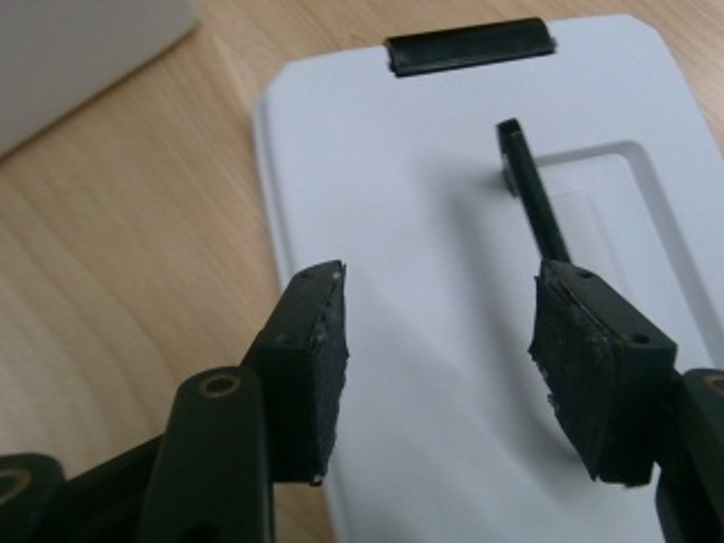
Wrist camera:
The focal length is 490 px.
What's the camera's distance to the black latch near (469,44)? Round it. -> 19 centimeters
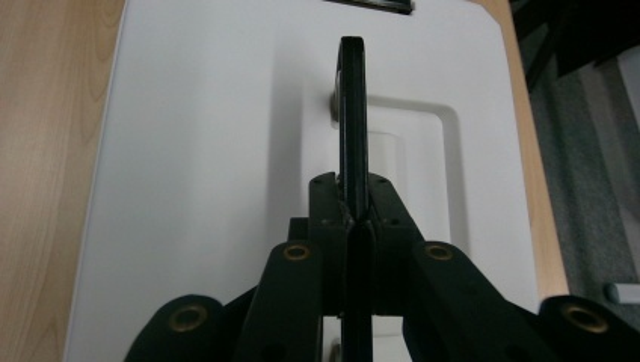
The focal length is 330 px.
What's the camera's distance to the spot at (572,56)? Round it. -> 120 centimeters
